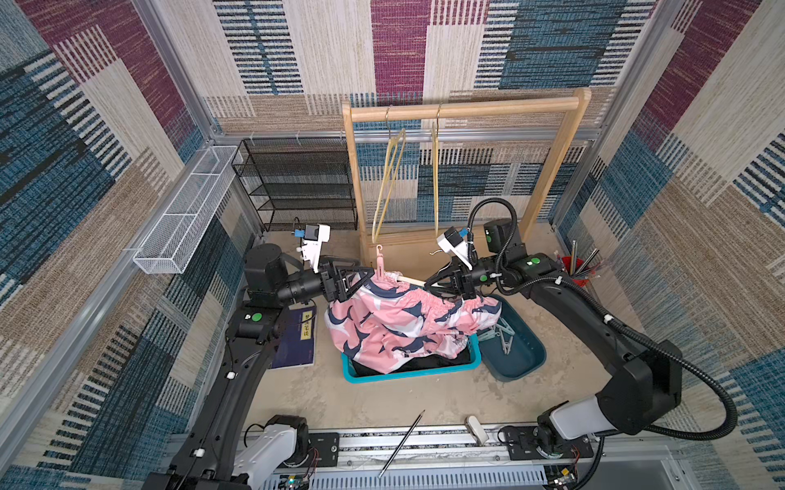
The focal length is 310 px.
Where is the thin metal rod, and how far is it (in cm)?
(416, 422), 78.9 cm
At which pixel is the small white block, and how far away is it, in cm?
(474, 428), 75.3 cm
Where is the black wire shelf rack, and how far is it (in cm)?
(294, 184), 111.6 cm
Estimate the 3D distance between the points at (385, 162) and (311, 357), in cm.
57.6
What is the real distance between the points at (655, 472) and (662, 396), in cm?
46.8
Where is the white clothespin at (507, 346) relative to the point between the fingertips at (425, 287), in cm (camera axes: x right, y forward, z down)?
25.6, 20.2, 19.2
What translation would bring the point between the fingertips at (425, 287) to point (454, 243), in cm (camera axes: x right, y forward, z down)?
5.4, -5.6, -9.5
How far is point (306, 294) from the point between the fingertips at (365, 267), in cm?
13.1
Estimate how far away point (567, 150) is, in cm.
76.1
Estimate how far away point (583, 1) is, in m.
0.719
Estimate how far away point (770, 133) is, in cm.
54.1
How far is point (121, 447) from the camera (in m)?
0.641
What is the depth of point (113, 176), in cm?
62.4
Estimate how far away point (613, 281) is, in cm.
95.9
